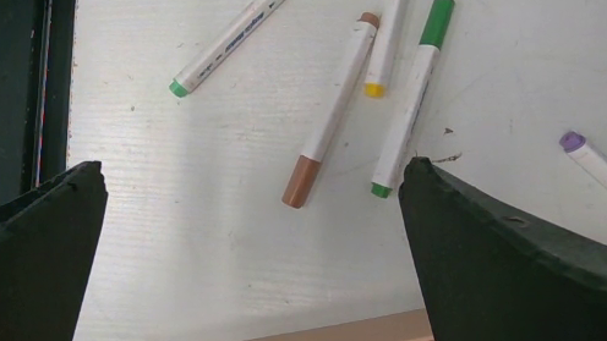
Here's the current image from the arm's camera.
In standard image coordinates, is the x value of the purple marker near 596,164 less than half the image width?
no

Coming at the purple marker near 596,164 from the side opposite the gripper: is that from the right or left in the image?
right

